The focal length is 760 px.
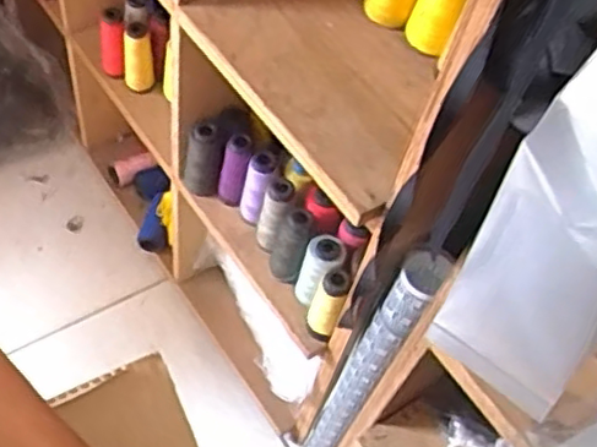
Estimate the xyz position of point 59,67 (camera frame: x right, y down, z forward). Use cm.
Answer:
(-44.9, -29.4, 138.6)

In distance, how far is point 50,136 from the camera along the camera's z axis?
4.654 feet

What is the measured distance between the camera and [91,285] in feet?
4.406

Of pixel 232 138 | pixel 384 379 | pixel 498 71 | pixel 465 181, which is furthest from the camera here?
pixel 232 138

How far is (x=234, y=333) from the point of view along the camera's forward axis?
125.7 centimetres

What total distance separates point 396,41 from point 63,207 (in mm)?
826

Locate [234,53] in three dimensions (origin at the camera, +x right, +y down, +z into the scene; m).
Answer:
(-0.065, -0.172, 0.766)

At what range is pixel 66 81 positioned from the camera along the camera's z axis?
1389mm

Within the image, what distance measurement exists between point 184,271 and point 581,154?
99.2cm

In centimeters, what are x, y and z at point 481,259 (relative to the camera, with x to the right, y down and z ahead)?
(9.2, 1.8, 40.2)

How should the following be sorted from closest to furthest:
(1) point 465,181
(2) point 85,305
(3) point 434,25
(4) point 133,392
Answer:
(4) point 133,392 < (1) point 465,181 < (3) point 434,25 < (2) point 85,305

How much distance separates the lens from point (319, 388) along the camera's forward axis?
1.040 m

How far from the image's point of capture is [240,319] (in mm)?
1252

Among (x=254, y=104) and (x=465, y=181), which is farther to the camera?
(x=254, y=104)

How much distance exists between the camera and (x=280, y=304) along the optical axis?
975mm

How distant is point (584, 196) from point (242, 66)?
1.573ft

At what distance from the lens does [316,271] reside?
2.974ft

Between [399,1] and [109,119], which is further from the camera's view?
[109,119]

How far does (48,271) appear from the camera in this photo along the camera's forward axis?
1371mm

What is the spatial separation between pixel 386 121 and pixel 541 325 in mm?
409

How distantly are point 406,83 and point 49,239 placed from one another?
2.803 feet

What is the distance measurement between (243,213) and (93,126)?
0.566 meters
